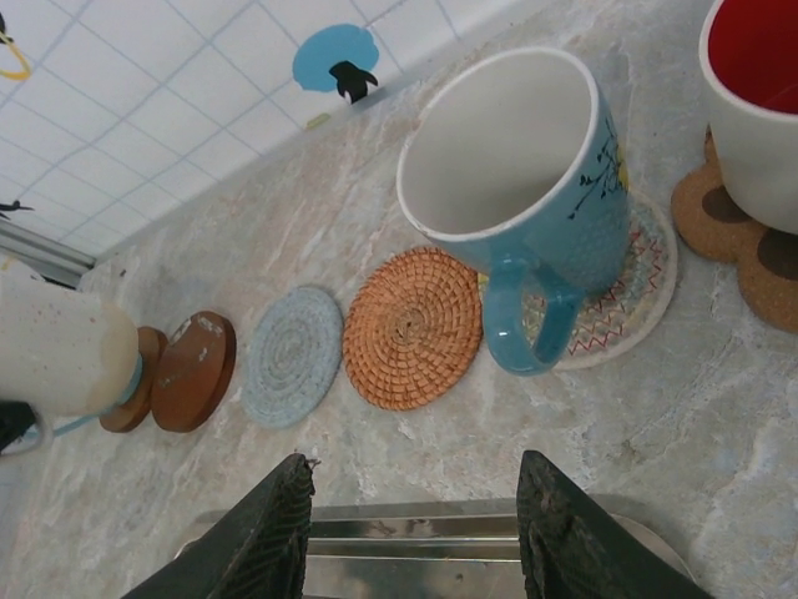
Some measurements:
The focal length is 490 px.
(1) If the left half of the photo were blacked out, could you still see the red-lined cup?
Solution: yes
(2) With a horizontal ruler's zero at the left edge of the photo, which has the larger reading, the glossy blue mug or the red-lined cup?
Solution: the red-lined cup
